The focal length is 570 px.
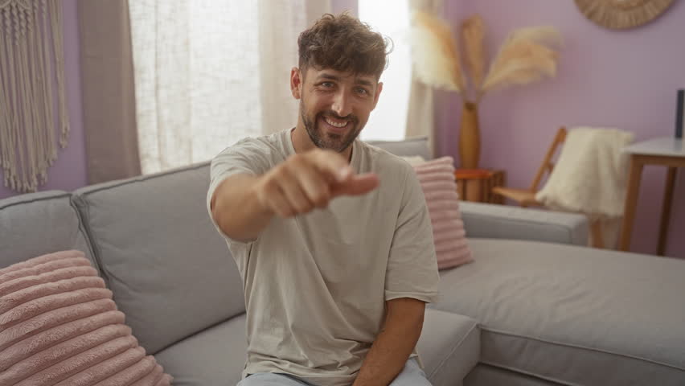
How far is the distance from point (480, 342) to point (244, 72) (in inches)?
54.8

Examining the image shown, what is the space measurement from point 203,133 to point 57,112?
1.91 ft

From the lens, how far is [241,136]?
92.8 inches

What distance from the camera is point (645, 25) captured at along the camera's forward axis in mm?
3295

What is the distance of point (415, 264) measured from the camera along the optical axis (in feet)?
4.11

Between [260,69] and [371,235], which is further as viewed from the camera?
[260,69]

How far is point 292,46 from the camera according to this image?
2514mm

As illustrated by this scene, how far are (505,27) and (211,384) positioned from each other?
3.19 metres

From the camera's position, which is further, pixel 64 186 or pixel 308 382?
pixel 64 186

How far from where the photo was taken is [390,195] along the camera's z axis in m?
1.25

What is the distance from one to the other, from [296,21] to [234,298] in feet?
4.44

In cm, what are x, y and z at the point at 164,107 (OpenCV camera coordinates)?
(-64, -31, 204)

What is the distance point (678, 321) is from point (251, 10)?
1.88 metres

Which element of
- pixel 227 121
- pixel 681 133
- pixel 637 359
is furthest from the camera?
pixel 681 133

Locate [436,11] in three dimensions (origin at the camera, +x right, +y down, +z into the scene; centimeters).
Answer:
(60, -114, 360)

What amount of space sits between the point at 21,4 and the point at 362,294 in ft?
4.14

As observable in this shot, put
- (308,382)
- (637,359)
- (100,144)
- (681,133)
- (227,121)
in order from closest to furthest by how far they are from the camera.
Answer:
1. (308,382)
2. (637,359)
3. (100,144)
4. (227,121)
5. (681,133)

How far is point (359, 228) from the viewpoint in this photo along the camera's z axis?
1.20m

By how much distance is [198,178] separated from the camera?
183cm

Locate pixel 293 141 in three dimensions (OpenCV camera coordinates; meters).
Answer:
(-0.11, -0.11, 1.25)

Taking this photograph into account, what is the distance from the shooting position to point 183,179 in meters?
1.79

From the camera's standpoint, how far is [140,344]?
1.50m

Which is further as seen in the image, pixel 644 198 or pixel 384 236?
pixel 644 198
